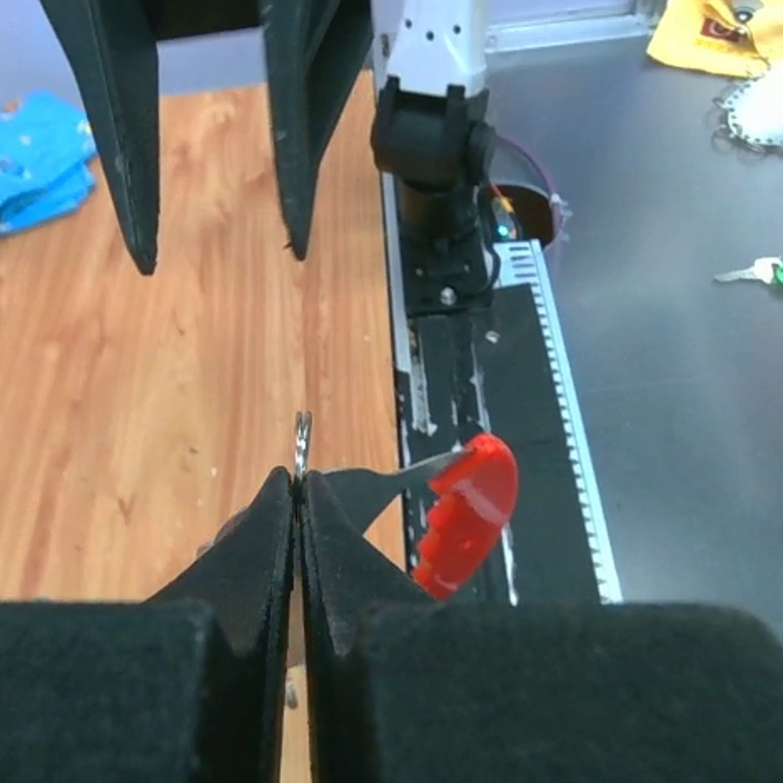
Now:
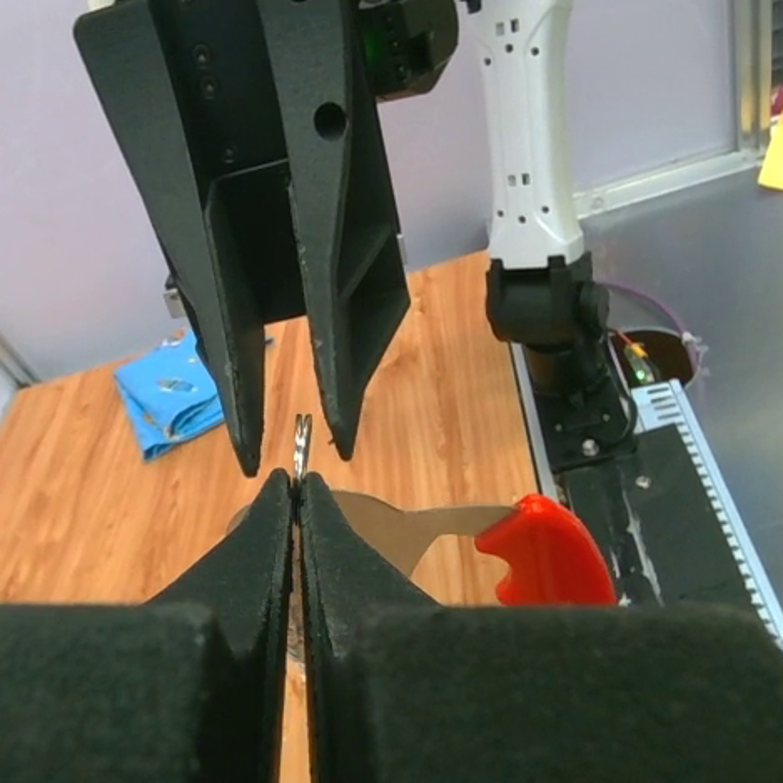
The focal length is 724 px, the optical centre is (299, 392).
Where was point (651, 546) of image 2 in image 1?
[490, 399]
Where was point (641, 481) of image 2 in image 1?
[491, 336]
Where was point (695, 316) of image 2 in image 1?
[564, 179]
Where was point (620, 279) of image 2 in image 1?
[501, 128]
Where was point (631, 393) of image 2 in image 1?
[495, 247]
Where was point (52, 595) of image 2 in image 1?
out of view
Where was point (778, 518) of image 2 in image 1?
[605, 384]
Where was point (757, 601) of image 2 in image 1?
[573, 457]
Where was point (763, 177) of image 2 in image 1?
[652, 48]
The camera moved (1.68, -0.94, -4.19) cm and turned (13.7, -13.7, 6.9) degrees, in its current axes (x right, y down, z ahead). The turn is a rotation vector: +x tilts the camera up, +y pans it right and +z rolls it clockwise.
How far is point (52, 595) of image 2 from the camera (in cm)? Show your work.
Match in image 1: out of view, so can't triangulate
Depth by eye ≈ 73.6 cm
